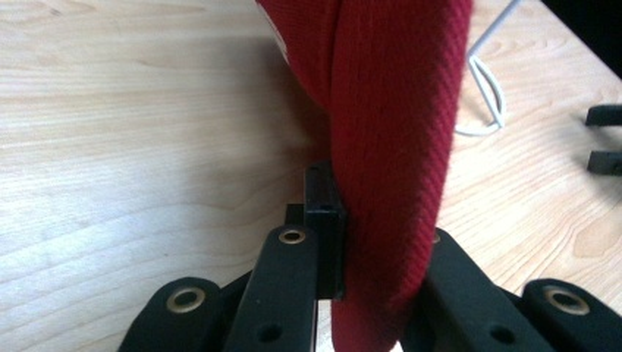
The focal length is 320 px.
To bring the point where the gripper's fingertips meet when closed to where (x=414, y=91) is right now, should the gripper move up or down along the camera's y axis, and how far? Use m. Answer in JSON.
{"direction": "up", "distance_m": 0.023}

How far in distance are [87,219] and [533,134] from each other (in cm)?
36.7

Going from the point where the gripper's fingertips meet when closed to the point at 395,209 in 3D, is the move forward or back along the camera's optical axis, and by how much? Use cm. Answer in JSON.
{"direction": "back", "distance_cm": 4.9}

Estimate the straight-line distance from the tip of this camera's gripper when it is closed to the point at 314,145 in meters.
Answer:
0.10

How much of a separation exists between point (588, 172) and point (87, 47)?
0.43 meters

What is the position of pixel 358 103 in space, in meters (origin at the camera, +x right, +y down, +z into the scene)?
(0.011, -0.016, 0.072)

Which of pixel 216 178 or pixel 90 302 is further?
pixel 216 178

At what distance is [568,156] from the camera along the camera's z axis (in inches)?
12.31

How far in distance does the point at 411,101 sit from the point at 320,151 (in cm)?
15.2

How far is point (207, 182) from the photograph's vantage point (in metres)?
0.17

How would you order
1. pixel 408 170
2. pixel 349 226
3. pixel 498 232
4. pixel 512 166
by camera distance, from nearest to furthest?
pixel 408 170 → pixel 349 226 → pixel 498 232 → pixel 512 166

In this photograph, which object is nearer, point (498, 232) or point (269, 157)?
point (269, 157)

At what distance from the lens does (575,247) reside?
24.8 centimetres

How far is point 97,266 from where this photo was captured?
0.447 feet

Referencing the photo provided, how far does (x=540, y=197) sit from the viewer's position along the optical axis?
26.5 centimetres

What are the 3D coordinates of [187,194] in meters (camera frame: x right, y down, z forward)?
(-0.064, 0.009, 0.165)

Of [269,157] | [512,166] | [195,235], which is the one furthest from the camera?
[512,166]

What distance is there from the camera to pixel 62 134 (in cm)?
15.9

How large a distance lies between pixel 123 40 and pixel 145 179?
102 millimetres

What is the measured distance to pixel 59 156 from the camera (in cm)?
15.3

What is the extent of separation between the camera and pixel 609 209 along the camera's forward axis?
291 mm

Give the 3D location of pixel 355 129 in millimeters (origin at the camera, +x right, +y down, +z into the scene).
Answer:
(10, -11, 75)

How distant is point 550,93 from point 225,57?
372 mm

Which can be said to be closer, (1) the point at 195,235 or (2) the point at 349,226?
(2) the point at 349,226

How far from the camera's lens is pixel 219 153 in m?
0.18

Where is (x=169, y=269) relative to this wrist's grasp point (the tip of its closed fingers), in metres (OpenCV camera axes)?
(-0.074, 0.035, 0.032)

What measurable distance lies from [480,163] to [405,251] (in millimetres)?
231
